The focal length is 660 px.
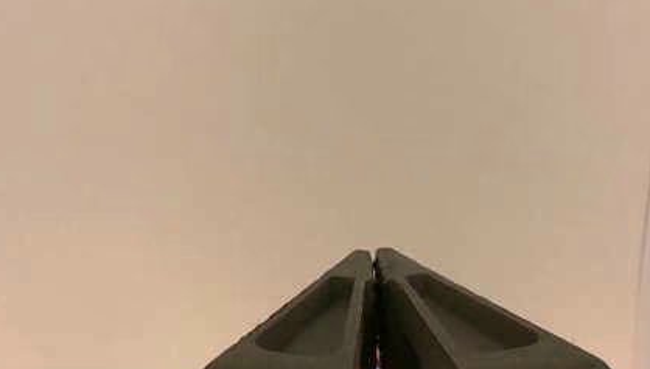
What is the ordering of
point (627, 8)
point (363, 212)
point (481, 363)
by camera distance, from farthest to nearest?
point (363, 212), point (627, 8), point (481, 363)

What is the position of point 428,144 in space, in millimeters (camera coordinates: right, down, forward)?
(92, -36, 586)

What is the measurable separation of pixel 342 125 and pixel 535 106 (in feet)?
0.554

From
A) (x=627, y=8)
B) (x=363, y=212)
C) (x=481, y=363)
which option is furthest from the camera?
(x=363, y=212)

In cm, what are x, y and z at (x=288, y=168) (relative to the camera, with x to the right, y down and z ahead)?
(-3.3, -1.5, 60.1)

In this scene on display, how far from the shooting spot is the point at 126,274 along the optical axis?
0.653 m

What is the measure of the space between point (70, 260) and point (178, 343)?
0.135m

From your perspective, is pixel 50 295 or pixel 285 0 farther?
pixel 50 295

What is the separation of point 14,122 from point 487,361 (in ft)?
1.981

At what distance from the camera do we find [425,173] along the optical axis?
0.596 meters

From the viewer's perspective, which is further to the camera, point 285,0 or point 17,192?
point 17,192

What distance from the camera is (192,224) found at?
629 mm

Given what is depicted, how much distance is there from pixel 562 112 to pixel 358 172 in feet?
0.611

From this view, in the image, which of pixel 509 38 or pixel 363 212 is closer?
pixel 509 38

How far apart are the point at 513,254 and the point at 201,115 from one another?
12.44 inches

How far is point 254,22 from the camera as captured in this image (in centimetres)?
55.4

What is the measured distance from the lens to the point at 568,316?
64.5 centimetres

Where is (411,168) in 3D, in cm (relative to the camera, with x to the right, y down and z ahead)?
(7.8, -1.4, 59.5)

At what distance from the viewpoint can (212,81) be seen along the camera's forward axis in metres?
0.575

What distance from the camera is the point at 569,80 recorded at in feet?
1.836

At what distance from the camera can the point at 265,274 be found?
0.645 meters

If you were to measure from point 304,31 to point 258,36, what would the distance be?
39 millimetres

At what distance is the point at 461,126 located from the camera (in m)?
0.579
